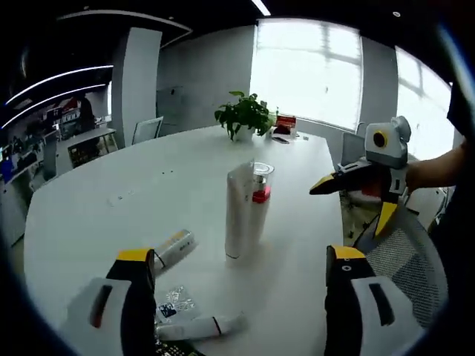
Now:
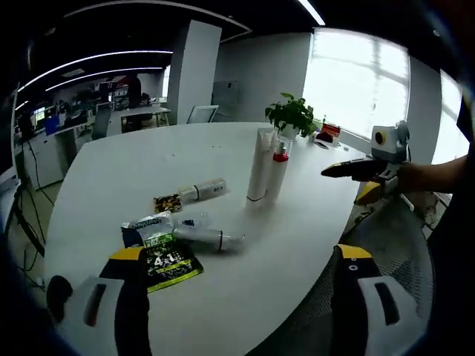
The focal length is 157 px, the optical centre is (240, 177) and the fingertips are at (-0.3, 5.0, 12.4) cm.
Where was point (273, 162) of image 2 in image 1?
[253, 203]
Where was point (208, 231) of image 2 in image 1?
[197, 322]
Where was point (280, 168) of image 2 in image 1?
[261, 209]
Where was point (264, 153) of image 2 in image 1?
[242, 203]
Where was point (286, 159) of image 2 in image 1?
[267, 197]
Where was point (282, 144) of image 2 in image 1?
[260, 178]
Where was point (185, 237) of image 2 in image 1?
[175, 339]
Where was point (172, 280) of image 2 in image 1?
out of view
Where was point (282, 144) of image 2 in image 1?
[260, 177]
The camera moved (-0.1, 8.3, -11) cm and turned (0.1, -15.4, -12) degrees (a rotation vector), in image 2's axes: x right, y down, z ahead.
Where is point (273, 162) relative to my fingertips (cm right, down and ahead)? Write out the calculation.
In image 1: (253, 203)
Lens distortion: small
With the camera's turn undone = (253, 203) rotated by (-0.1, 15.4, 12) degrees = (291, 212)
Parallax in y = 212 - 162 = 50 px
Pixels from centre = 212 - 177 = 35 px
Depth = (focal length * move down - pixels from centre * move ahead) / parallax = (157 * 8.3 - 35 * (-11)) / 50 = (1303.1 - (-385)) / 50 = 1688.1 / 50 = 33.8 cm
Right of the camera ~ 7.1 cm
Down from the camera ~ -3.4 cm
From the fingertips = (right, down, depth) - fingertips = (7.1, -3.4, 33.8) - (-0.3, 5.0, 12.4) = (7.4, -8.4, 21.4) cm
Would the fingertips close on that exact spot? no
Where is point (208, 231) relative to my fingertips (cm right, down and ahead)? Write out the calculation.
In image 1: (197, 322)
Lens distortion: too large to triangulate
Depth ~ 24.7 cm
Right of the camera ~ -5.4 cm
Down from the camera ~ 9.0 cm
From the fingertips = (right, down, depth) - fingertips = (-5.4, 9.0, 24.7) - (-0.3, 5.0, 12.4) = (-5.1, 4.0, 12.3) cm
Would the fingertips close on that exact spot? no
